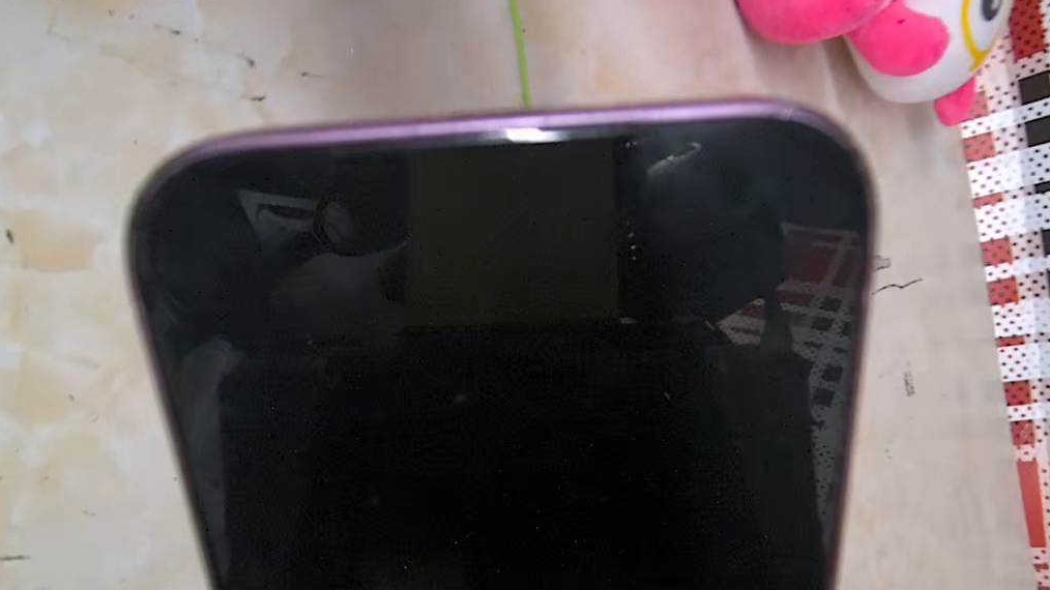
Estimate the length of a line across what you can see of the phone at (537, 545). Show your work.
Real size ≈ 7.3 cm
Edges: (205, 551), (836, 540)
Size in pixels = sqrt((836 - 205)^2 + (551 - 540)^2) = 631 px
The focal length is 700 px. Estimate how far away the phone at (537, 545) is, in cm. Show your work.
Distance = focal length * real size / size in pixels = 700 * 7.3 / 631 = 8.1 cm
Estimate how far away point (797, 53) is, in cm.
40.3
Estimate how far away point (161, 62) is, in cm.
20.8
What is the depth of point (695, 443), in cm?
7.8
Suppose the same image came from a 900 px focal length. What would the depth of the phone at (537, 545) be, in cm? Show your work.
Distance = focal length * real size / size in pixels = 900 * 7.3 / 631 = 10.4 cm
